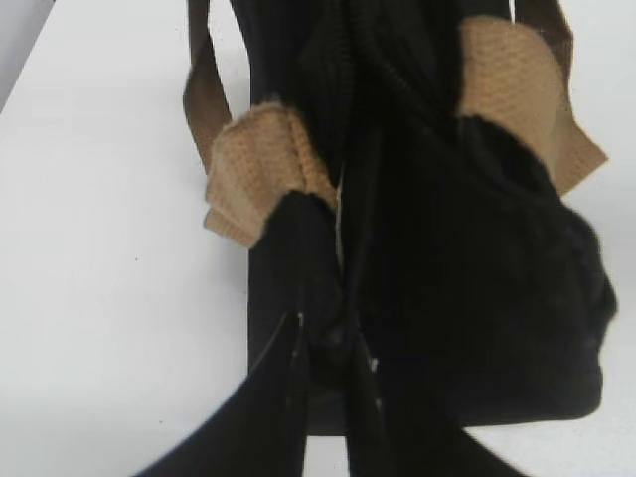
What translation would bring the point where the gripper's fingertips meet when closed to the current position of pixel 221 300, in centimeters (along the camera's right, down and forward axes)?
(-5.6, 1.2, 15.0)

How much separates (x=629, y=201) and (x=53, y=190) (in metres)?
0.339

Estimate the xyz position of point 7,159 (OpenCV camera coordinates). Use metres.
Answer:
(-0.211, -0.043, 0.335)

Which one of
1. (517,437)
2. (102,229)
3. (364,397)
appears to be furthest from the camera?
(102,229)

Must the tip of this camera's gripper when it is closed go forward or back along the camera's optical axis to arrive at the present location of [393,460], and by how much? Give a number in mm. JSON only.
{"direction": "back", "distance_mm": 57}

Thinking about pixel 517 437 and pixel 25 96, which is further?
pixel 25 96

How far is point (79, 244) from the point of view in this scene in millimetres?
298

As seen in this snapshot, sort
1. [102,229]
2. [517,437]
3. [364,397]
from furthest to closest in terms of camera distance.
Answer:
[102,229]
[517,437]
[364,397]

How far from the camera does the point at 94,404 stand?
0.844 feet

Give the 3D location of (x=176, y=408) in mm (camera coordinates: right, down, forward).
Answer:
(-72, 95, 249)

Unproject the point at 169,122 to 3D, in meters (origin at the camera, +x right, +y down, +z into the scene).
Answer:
(-0.098, -0.066, 0.324)

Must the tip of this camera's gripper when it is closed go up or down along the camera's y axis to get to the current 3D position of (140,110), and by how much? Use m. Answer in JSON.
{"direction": "up", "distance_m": 0.107}

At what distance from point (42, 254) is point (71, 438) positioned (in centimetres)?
11.1

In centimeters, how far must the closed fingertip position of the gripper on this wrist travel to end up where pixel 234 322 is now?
15.2

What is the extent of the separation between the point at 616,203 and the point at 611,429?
112mm

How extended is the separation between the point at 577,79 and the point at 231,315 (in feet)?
0.793

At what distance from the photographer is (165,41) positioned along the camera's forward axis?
35.3cm

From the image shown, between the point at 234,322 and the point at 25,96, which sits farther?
the point at 25,96

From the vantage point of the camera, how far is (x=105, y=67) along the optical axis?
0.353m

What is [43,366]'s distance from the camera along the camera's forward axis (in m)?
0.271

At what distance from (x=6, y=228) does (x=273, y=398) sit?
0.301m

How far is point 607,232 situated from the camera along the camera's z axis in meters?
0.253

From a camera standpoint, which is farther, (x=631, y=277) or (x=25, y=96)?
(x=25, y=96)

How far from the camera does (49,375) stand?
10.56 inches

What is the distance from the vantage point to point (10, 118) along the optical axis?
349 mm

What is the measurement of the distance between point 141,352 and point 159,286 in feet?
0.120

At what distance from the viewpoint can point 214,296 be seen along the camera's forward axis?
27.2 cm
